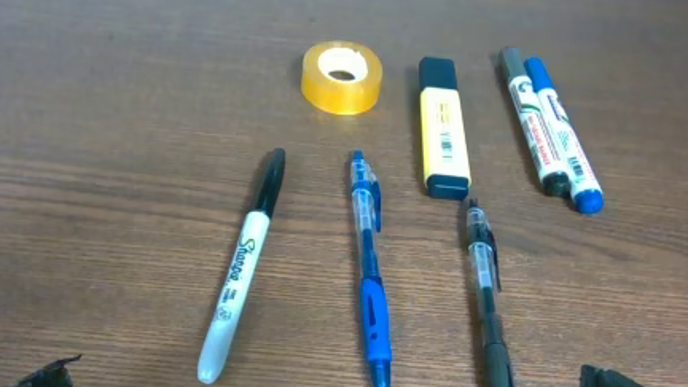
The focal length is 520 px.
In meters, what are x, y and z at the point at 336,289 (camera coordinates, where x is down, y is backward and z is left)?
(0.046, -0.250, 0.004)

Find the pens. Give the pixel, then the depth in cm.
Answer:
[370, 265], 25.1 cm

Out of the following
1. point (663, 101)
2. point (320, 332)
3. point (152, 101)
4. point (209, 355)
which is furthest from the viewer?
point (663, 101)

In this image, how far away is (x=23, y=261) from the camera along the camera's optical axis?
0.240 metres

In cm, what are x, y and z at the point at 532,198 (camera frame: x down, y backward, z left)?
(0.3, -30.6, -11.1)

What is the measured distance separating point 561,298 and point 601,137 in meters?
0.143

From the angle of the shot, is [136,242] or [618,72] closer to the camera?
[136,242]

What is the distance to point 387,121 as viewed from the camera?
339mm

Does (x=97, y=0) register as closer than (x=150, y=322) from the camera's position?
No

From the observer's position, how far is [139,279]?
24.1 centimetres

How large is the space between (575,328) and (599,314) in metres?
0.018

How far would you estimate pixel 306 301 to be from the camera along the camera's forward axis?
0.243m

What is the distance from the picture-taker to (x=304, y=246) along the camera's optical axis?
26.4 centimetres

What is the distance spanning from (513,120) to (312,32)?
16.4cm

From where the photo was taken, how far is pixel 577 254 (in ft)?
0.925

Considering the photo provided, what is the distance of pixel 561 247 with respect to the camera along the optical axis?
0.283m

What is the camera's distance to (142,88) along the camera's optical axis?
0.333 metres

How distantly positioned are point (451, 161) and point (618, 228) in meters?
0.104
